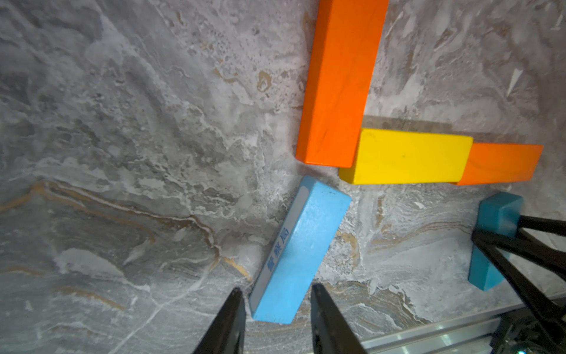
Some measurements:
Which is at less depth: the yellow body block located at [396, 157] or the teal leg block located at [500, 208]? yellow body block
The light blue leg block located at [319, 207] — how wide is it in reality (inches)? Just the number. 1.2
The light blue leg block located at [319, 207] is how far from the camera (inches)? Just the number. 4.3
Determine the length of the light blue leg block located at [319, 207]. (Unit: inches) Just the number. 3.4
